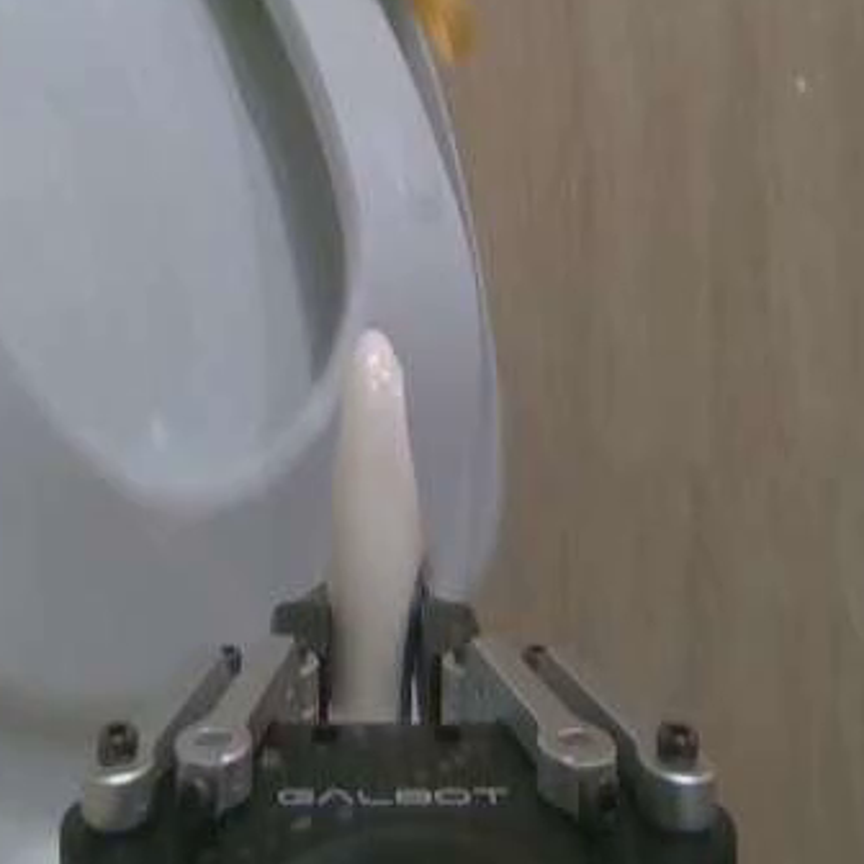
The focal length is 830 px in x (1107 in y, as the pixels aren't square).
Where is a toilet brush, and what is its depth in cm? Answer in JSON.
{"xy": [374, 507], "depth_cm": 19.1}
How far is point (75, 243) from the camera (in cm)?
38.3
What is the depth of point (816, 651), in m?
0.589
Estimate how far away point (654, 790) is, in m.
0.119
